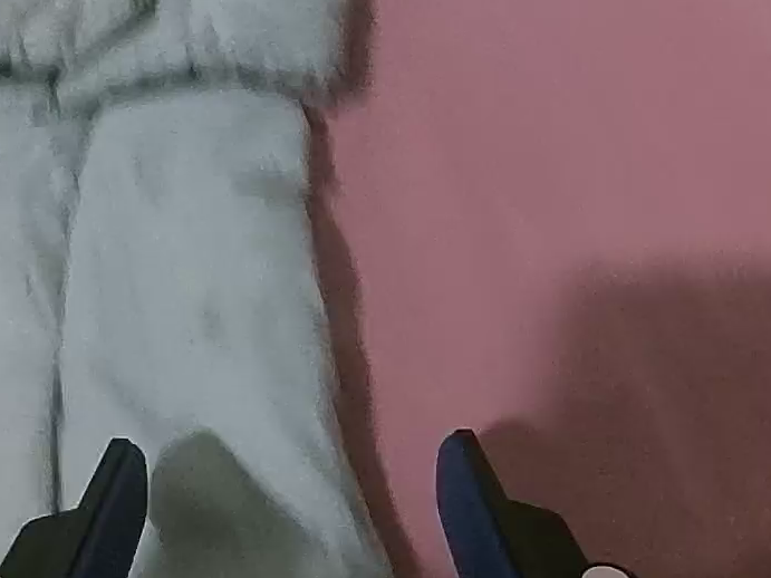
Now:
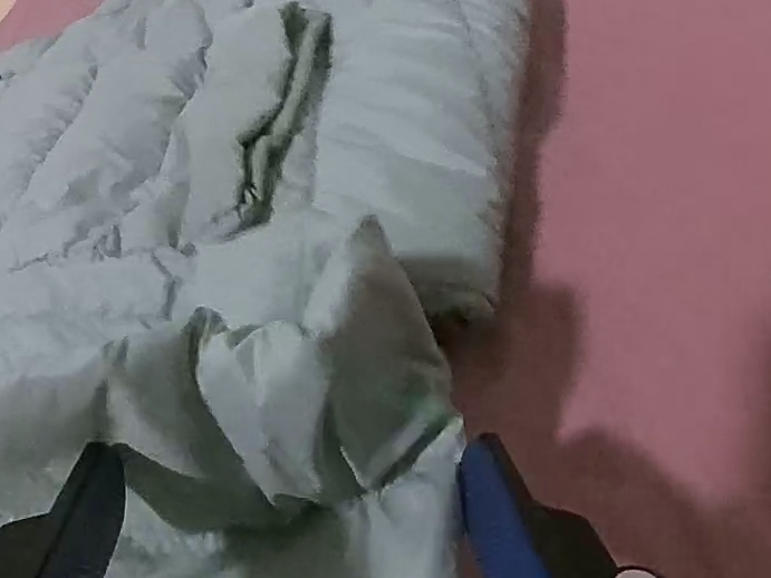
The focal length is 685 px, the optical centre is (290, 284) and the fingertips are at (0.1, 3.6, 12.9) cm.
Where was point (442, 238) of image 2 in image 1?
[297, 27]
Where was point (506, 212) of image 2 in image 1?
[348, 14]
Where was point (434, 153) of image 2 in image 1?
out of view
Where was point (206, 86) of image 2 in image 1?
out of view
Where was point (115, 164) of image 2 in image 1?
out of view
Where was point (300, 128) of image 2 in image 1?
out of view
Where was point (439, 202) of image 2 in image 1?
[295, 2]
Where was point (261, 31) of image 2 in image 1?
out of view
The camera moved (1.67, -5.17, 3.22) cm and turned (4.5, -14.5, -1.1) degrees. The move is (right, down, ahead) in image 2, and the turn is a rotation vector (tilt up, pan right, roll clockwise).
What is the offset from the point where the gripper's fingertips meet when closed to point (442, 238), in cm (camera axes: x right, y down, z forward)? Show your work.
In image 1: (297, 27)
Lens distortion: too large to triangulate
Depth by eye ~ 16.5 cm
Right of the camera = (x - centre x) * depth / focal length = (442 - 290) * 16.5 / 685 = 3.7 cm
Down from the camera = (y - centre y) * depth / focal length = (238 - 284) * 16.5 / 685 = -1.1 cm
Offset = (right, down, depth) - fingertips = (3.7, -1.1, 16.5) - (0.1, 3.6, 12.9) = (3.6, -4.7, 3.6) cm
Between the fingers? no
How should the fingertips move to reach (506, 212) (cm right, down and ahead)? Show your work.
In image 1: (348, 14)
Lens distortion: too large to triangulate
Depth by eye ~ 17.4 cm
Right of the camera ~ 5.7 cm
Down from the camera ~ -1.9 cm
Offset = (right, down, depth) - fingertips = (5.7, -1.9, 17.4) - (0.1, 3.6, 12.9) = (5.6, -5.5, 4.5) cm
Between the fingers? no
